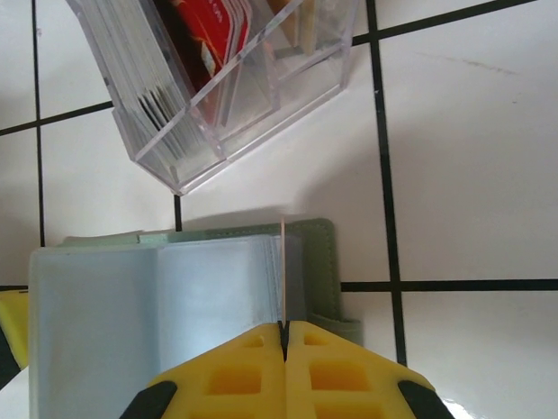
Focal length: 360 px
depth of pixel x=444, y=314: 13.1 centimeters
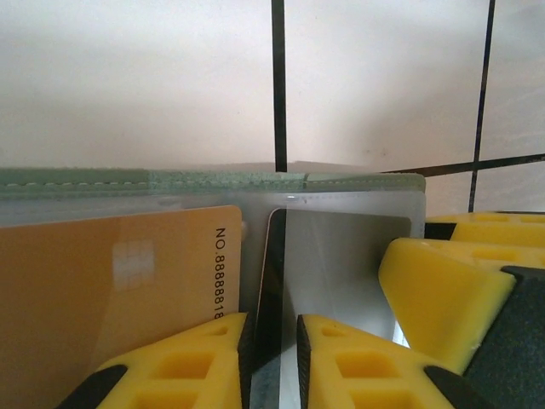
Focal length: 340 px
depth of the orange card at pixel x=103, y=289: 6.6 centimeters
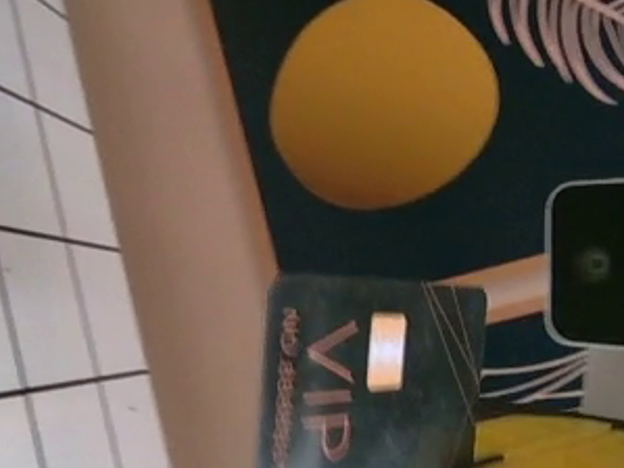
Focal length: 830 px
depth of pixel x=103, y=318: 59.2 centimeters
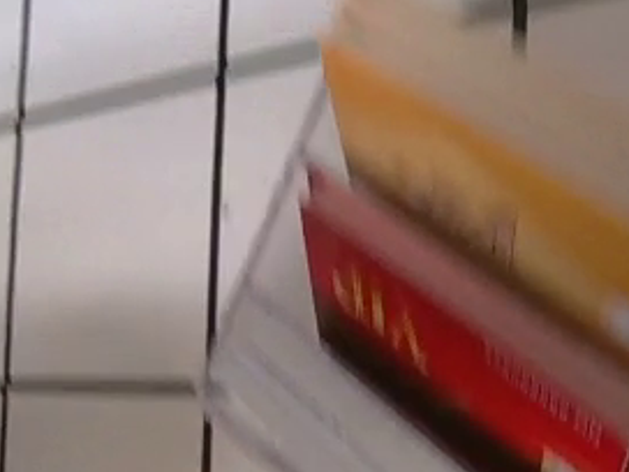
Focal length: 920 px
depth of the red card at pixel x=461, y=371: 17.9 centimeters
